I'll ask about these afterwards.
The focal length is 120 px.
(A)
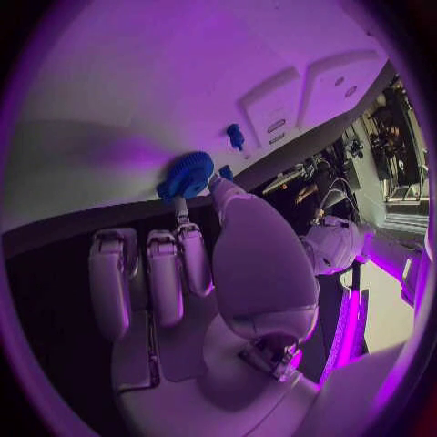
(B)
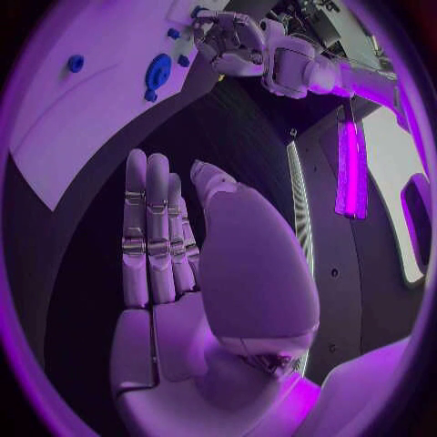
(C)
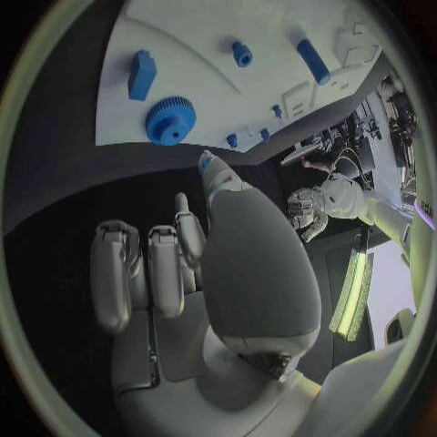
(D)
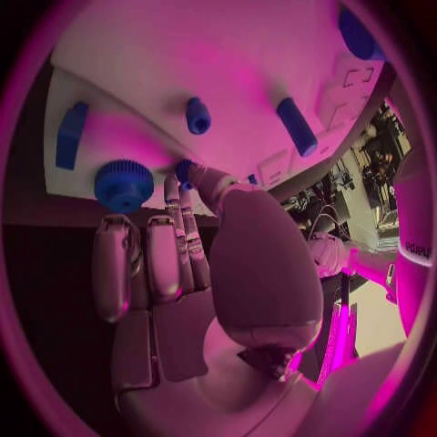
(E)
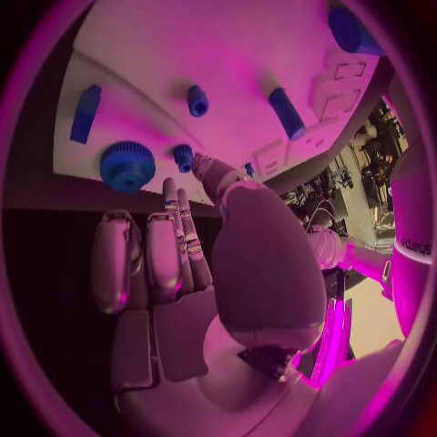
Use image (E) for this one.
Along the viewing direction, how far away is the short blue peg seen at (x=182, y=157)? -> About 12.1 centimeters
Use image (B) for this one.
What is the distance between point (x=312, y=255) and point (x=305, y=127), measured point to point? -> About 260.3 centimeters
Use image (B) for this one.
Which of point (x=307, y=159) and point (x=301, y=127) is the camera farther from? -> Point (x=301, y=127)
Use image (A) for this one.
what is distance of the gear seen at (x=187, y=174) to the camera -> About 12.5 centimeters
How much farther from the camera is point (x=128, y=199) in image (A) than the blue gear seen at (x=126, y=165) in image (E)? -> 4.0 centimeters
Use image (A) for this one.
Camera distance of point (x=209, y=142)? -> About 11.9 centimeters
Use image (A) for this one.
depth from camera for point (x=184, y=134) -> About 9.1 centimeters
